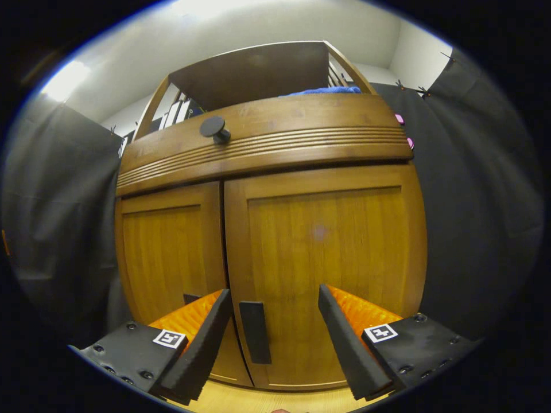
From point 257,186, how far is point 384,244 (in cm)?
19.5

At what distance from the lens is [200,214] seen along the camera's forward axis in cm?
25.8

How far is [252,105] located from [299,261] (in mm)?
292

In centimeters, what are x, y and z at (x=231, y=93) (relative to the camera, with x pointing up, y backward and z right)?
(52.7, -60.3, -17.4)

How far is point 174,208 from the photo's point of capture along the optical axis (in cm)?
26.7

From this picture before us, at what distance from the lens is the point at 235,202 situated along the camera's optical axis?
252mm

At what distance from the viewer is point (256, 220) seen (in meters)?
0.243

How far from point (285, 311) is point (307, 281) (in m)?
0.061

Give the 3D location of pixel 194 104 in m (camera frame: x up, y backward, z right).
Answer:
(0.345, -0.424, -0.235)

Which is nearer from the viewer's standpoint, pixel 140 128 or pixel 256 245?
pixel 256 245

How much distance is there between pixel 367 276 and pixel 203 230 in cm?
24.2

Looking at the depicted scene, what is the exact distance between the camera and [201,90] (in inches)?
22.12

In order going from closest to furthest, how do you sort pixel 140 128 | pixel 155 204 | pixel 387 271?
pixel 387 271, pixel 155 204, pixel 140 128

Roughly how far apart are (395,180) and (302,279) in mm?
199

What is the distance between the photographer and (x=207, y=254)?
0.814 feet

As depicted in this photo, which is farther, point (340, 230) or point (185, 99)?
point (185, 99)

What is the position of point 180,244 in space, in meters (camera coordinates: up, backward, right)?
(-0.067, -0.258, -0.150)

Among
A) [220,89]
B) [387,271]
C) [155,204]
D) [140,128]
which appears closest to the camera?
[387,271]

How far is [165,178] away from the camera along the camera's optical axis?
0.890 feet

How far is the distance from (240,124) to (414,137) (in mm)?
833

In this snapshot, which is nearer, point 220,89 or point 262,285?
point 262,285

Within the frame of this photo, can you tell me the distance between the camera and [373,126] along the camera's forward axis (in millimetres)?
230

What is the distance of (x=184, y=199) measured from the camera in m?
0.266
